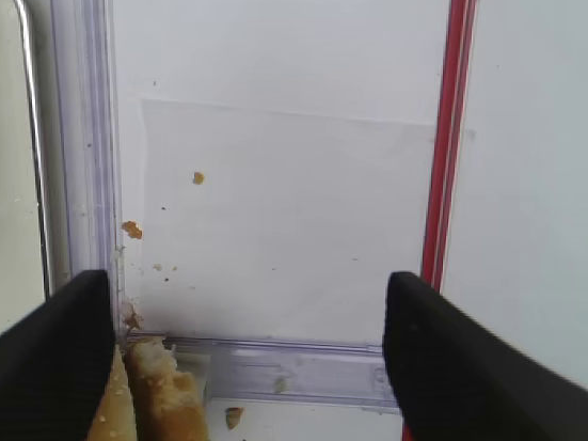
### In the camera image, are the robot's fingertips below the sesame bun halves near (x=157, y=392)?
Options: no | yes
no

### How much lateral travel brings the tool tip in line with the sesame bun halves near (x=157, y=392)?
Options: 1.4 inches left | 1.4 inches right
1.4 inches left

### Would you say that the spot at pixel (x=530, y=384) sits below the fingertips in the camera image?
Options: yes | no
yes

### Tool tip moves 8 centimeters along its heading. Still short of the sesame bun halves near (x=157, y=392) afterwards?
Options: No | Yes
No

